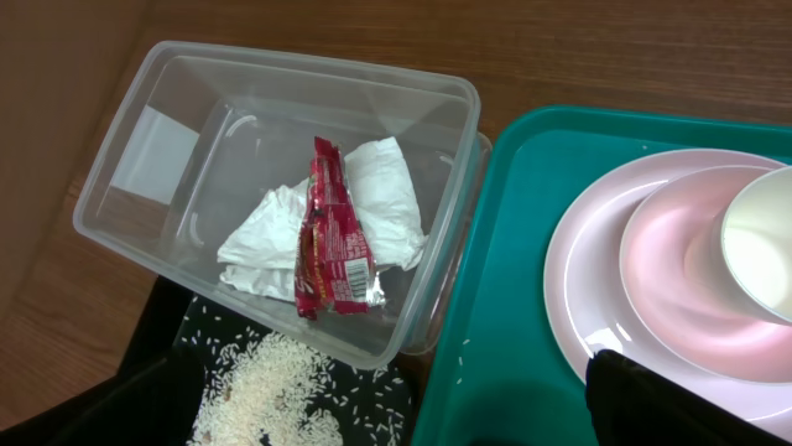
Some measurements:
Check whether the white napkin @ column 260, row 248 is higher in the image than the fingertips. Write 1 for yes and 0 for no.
1

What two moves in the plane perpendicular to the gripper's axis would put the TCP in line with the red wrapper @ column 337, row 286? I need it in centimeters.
left by 4.3 and down by 9.7

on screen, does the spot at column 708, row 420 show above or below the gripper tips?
below

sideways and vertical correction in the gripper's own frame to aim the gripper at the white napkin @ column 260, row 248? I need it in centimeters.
left by 10.7 and down by 8.4

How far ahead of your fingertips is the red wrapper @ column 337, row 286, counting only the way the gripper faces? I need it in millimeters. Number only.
170

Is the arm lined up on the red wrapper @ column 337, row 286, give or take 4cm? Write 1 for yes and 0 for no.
0

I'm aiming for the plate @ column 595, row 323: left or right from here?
right

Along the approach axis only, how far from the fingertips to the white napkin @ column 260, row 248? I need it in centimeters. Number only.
20.4

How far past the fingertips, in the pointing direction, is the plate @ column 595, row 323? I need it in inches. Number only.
5.7

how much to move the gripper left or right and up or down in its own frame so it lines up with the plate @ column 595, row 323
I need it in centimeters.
right by 13.7 and down by 11.0

